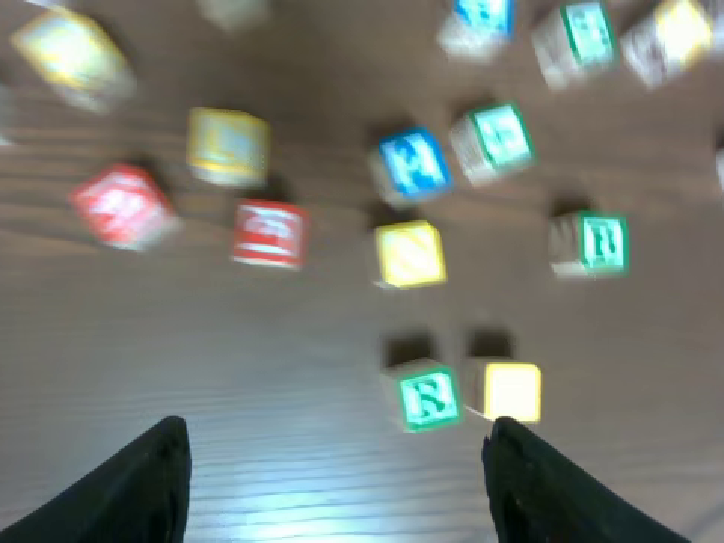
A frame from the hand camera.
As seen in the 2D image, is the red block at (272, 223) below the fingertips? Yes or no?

No.

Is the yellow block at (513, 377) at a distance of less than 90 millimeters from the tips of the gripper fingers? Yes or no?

no

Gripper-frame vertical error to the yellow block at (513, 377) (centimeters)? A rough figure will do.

The up/down move of the end effector in its own frame that lines it up with the yellow block at (513, 377) is 9 centimeters down.

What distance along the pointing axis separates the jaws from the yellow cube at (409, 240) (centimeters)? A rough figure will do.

In the pointing direction, the distance still to close between the jaws and the yellow cube at (409, 240) is 17 centimeters.

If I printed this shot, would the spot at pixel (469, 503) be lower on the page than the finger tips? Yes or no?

Yes.

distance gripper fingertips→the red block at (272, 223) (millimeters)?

Measured from the fingertips, the red block at (272, 223) is 165 millimeters away.

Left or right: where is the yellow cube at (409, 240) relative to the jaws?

Horizontally, the yellow cube at (409, 240) is offset from the gripper to the right.

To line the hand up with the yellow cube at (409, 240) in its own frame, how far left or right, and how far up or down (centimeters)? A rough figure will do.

The in-plane displacement from the gripper axis to the yellow cube at (409, 240) amounts to 4 centimeters right and 3 centimeters down.

